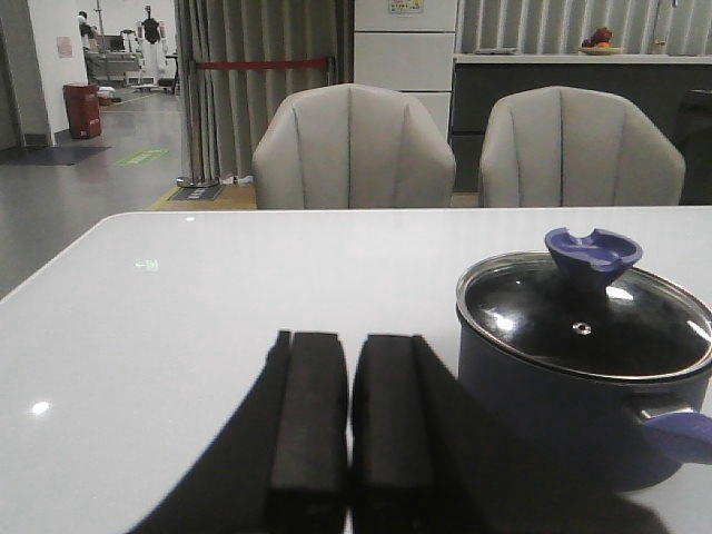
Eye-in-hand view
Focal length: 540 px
- How far into the scene is pixel (264, 237), counting from the camera? [inches] Tell me briefly.
- Looks like 30.8 in.
- Give me the range from the camera to pixel (307, 101). [inches] Answer in a sentence.
- That's 53.3 in.
- Say how far pixel (356, 225) is from pixel (307, 101). [inches] Tell me briefly.
- 24.4 in
- How far away does pixel (19, 391) sit from the point where this was shot? [inches] Tell me briefly.
- Around 17.4 in.
- At what distance from the camera does pixel (275, 369) appear? [inches] Answer in a sentence.
- The camera is 3.9 in from pixel (275, 369).
- Which of pixel (110, 457) and pixel (356, 225) is at the front, depth-wise? Answer in a sentence.
- Pixel (110, 457) is in front.
- How far away does pixel (73, 515) sit from the point where this was shot? [inches] Tell me briefly.
- Close to 12.8 in.
- Tell me the distance between pixel (19, 391) and pixel (275, 369). [inches] Tell me briefly.
- Estimated: 17.3 in.
